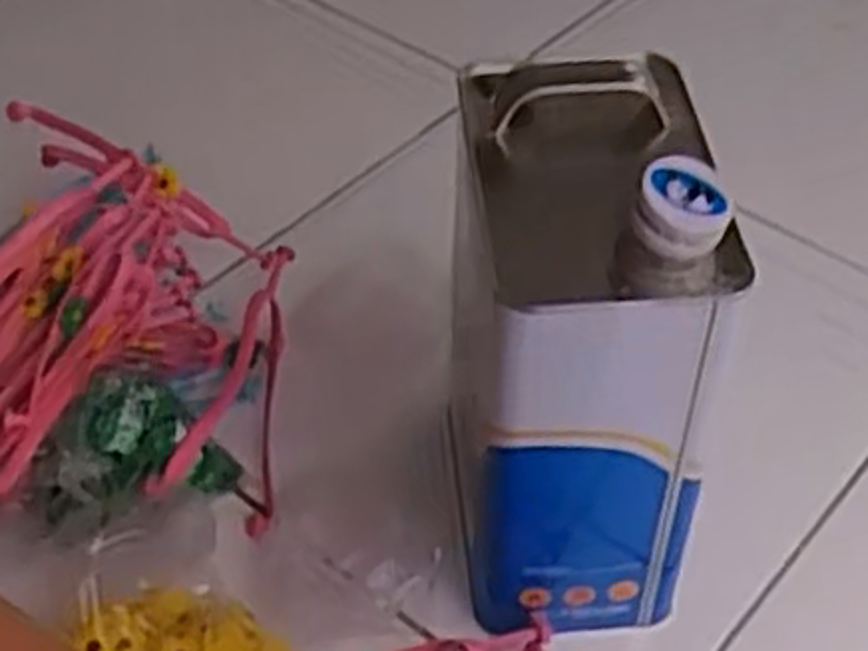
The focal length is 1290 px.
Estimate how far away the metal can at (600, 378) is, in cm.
62.8
